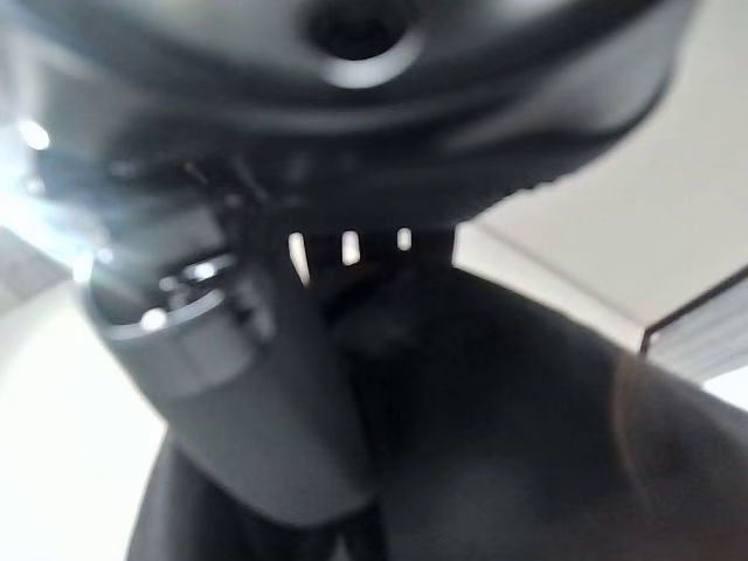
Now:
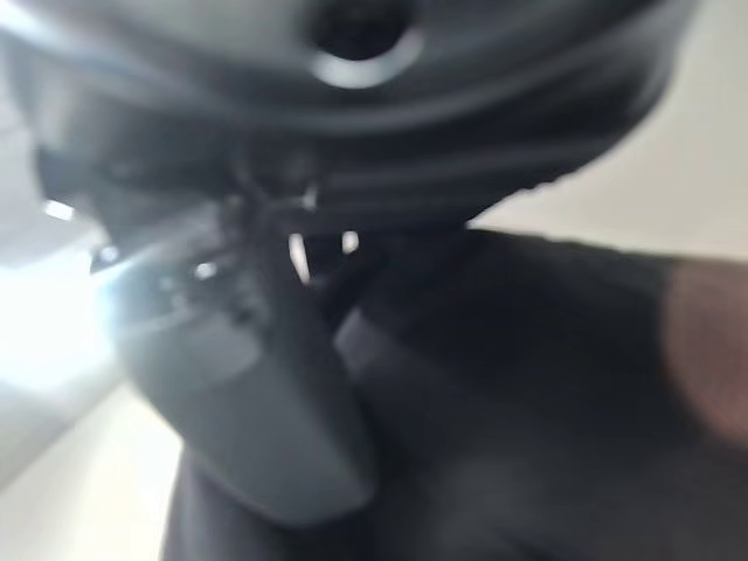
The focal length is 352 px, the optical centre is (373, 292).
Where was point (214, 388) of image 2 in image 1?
moved
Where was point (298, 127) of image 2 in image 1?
on the gripper
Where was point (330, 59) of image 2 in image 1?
moved
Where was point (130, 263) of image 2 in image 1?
moved
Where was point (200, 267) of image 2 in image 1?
moved
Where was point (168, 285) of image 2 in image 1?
moved
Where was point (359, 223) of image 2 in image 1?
on the gripper
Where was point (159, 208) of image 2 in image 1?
moved
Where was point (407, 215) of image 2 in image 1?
on the gripper
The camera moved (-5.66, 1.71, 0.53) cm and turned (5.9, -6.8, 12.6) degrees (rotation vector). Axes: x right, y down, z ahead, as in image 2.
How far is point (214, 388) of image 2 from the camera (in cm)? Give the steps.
Match in image 1: it moved, so can't triangulate
Depth: about 7.4 cm
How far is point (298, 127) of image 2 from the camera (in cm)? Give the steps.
Match in image 1: it moves with the camera, so can't triangulate
Depth: about 6.0 cm
